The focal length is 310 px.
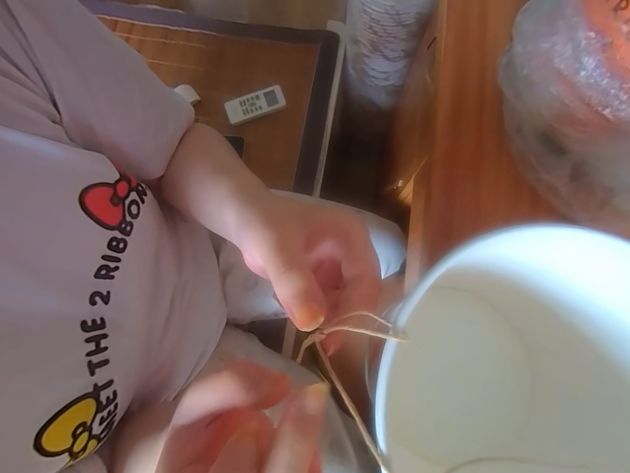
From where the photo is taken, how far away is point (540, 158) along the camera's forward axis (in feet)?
0.947

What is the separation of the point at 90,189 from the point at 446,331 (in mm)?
291

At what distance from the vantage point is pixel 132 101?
0.844 feet

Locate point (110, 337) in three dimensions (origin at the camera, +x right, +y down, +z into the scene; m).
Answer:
(-0.175, 0.086, 0.267)

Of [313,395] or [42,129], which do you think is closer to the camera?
[313,395]

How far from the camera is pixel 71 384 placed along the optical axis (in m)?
0.233

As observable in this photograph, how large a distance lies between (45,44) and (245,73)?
59.6 centimetres

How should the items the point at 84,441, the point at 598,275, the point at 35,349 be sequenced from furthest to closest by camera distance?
the point at 84,441 → the point at 35,349 → the point at 598,275

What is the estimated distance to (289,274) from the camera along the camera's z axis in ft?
0.489

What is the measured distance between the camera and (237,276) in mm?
464

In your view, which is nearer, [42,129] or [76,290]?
[42,129]

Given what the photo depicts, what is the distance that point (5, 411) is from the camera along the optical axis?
193mm

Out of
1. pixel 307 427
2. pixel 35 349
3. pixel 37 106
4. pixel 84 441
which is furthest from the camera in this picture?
pixel 84 441

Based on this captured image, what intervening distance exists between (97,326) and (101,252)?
62 millimetres

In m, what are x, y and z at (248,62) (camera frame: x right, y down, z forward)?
(-0.154, -0.404, 0.725)

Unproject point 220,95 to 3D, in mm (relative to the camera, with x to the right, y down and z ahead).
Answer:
(-219, -325, 720)

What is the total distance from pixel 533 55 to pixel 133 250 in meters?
0.381

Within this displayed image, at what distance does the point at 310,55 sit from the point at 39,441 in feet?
2.495

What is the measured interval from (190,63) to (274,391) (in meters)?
0.799

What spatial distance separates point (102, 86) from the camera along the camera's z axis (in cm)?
23.2

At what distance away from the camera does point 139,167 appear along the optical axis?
303mm

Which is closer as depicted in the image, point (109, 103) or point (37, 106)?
point (37, 106)

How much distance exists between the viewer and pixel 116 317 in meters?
0.273
